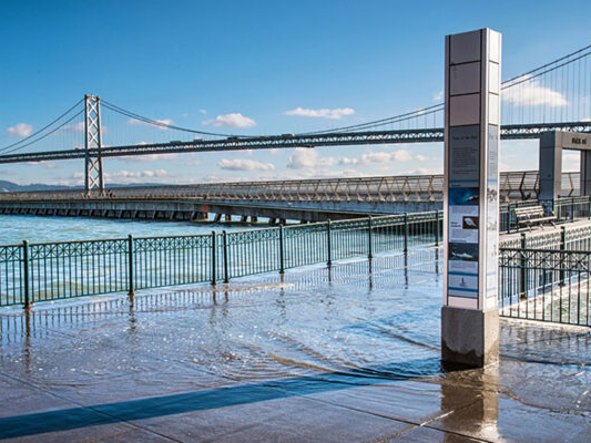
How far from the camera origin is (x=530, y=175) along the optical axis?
116 feet

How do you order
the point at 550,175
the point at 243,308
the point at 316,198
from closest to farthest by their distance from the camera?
the point at 243,308 < the point at 550,175 < the point at 316,198

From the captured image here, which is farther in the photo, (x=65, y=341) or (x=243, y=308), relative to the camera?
(x=243, y=308)

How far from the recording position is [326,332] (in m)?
8.60

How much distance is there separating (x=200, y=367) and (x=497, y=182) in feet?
13.3

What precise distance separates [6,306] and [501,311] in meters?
8.73

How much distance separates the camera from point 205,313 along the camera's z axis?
10.0 m

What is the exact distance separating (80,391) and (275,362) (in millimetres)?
2246

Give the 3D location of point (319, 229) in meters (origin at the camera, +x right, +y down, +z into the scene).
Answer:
(0.69, 0.24, 16.89)

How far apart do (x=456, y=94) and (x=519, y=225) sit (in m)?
13.0

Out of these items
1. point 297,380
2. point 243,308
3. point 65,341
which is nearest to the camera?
point 297,380

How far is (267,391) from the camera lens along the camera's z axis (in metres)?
6.04

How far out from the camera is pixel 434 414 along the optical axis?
17.7ft

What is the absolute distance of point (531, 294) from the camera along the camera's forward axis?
1215 cm

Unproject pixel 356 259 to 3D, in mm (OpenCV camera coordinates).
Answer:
(1779, 1120, 17528)

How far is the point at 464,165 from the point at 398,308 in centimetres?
398

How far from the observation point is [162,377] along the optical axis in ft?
21.4

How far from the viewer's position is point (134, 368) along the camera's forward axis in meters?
6.88

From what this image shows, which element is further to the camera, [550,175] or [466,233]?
[550,175]

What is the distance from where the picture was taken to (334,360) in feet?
23.7

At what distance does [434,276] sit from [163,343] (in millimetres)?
7651

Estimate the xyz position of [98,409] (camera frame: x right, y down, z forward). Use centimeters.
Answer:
(-185, 176, 551)
